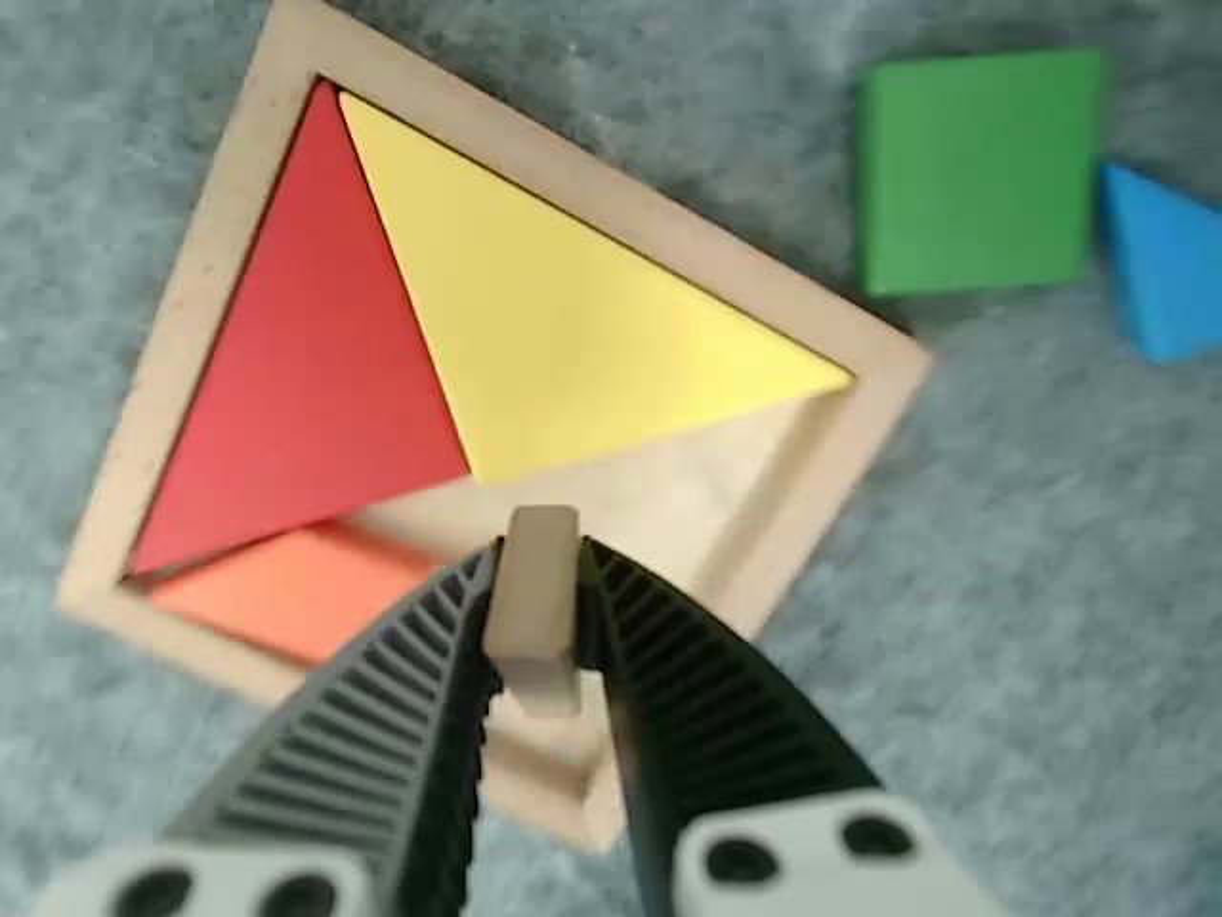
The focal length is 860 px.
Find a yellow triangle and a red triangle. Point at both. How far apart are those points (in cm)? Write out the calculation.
Yellow triangle: pixel (556, 323), depth ≈ 14.7 cm
Red triangle: pixel (308, 411), depth ≈ 15.3 cm
Difference across the image ≈ 4.7 cm
Depth difference = 15.3 − 14.7 = 0.6 cm
Total distance = √(difference across the image² + depth difference²) = √(4.7² + 0.6²) = 4.7 cm
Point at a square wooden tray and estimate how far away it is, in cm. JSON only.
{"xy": [631, 224], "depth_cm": 14.3}
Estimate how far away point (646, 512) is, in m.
0.165
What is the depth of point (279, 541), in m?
0.161
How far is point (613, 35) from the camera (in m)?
0.143
